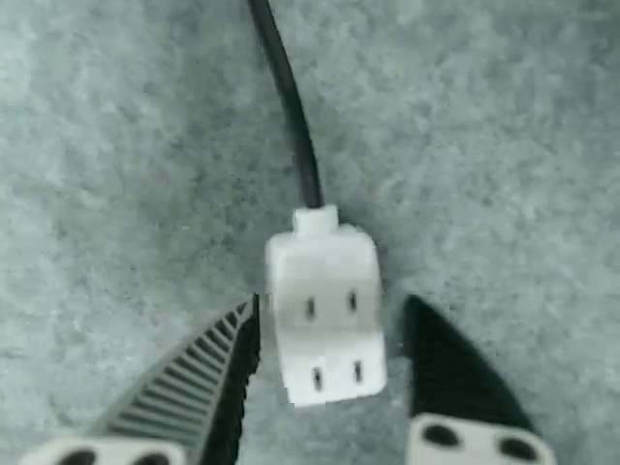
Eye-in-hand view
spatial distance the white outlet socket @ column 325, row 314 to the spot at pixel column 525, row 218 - 6.3 cm.
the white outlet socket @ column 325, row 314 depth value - 12.3 cm.
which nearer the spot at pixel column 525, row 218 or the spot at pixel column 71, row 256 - The spot at pixel column 525, row 218.
